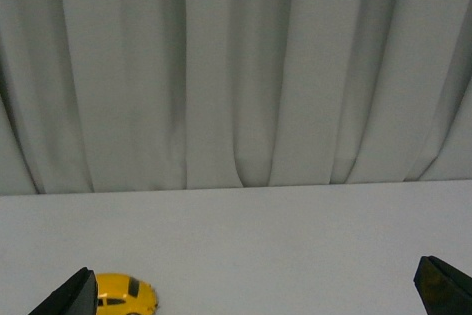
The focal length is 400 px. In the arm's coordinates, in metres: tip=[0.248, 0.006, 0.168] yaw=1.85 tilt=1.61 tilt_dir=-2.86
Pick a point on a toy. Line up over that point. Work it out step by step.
Toy: pixel (126, 298)
Spot straight below the gripper: below the picture
Error right in the picture ≈ -0.090 m
Error up in the picture ≈ 0.202 m
Picture right, in the arm's axes = (cos(yaw), sin(yaw)) = (cos(1.85), sin(1.85)) = (-0.276, 0.961)
Picture up, in the arm's axes = (-sin(yaw), cos(yaw)) = (-0.961, -0.276)
Move = error right × picture right + error up × picture up = -0.090 × (-0.276, 0.961) + 0.202 × (-0.961, -0.276) = (-0.169, -0.142) m
Goal = tip + move = (0.248, 0.006) + (-0.169, -0.142) = (0.079, -0.136) m
Length of the move = √((-0.169)² + (-0.142)²) = 0.221 m
Lined up to begin with (within 0.02 m)? 0.221 ≥ 0.02, so no
